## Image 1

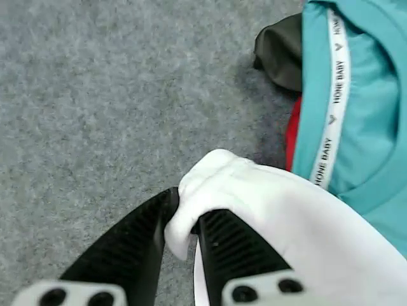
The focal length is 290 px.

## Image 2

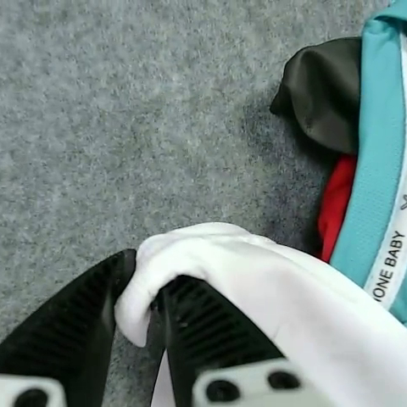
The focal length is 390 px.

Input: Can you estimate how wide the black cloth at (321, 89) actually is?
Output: 3.4 cm.
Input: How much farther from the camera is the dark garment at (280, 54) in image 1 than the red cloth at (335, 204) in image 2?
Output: 3.4 cm.
